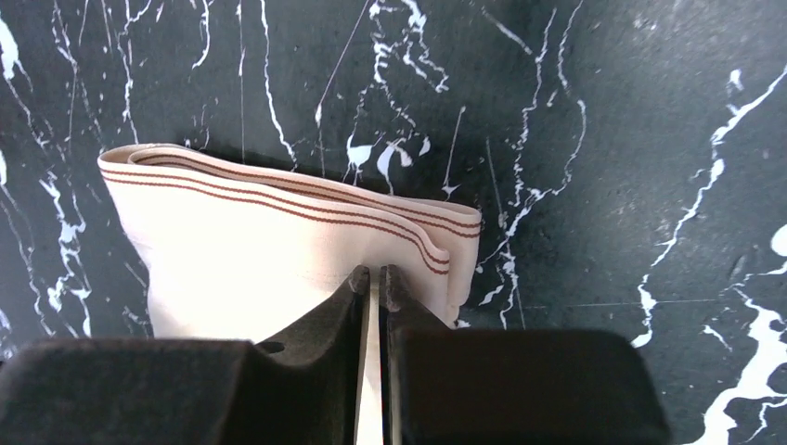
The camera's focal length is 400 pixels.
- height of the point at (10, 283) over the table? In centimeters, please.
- about 0 cm
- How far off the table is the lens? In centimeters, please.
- about 13 cm
